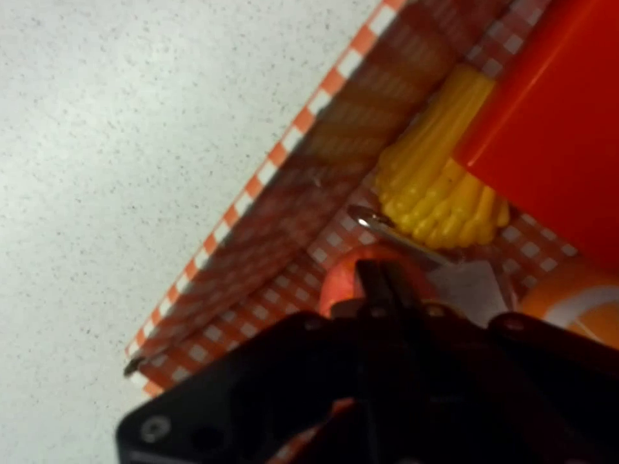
Pixel x=605, y=64 has a depth from the camera of 0.131 m.
Pixel x=259, y=140 is at a depth of 0.216 m.
Of pixel x=422, y=236 and pixel x=109, y=103, the lower depth value goes to pixel x=422, y=236.
The distance of pixel x=55, y=121 from pixel x=605, y=64 is about 0.233 m.
The straight-line distance between pixel x=109, y=103 and pixel x=367, y=179 is 0.130 m.
